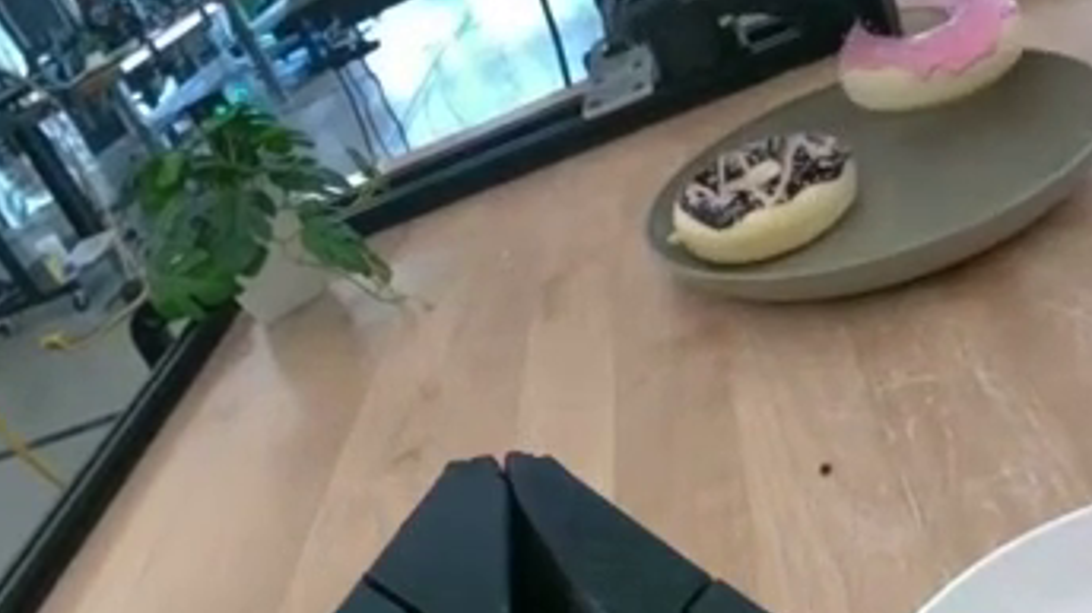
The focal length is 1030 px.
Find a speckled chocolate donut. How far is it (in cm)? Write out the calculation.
Position in the image: (763, 192)
Edges: (670, 225), (856, 172)
Size in the image = sqrt((856 - 670)**2 + (225 - 172)**2) = 193 px
True size ~ 8.1 cm
Depth = focal length * true size / size in the image = 1030 * 8.1 / 193 = 43.2 cm
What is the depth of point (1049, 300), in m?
0.343
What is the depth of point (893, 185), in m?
0.447
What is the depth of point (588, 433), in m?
0.406
